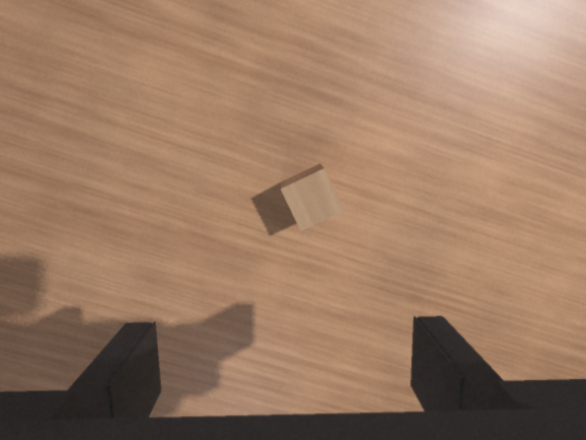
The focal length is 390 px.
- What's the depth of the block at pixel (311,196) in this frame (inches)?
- about 6.7 inches
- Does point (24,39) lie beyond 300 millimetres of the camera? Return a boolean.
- false
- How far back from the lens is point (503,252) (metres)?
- about 0.202 metres
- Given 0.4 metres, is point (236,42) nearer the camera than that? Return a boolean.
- true
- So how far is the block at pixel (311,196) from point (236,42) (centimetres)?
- about 7.8 centimetres
